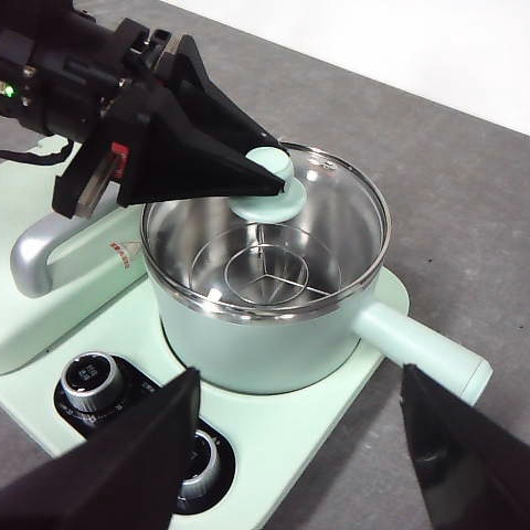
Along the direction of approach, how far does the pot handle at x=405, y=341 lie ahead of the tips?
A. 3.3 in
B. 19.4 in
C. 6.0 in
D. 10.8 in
C
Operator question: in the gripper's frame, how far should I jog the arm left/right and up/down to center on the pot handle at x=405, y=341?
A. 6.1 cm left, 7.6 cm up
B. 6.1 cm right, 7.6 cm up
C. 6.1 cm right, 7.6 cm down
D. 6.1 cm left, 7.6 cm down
C
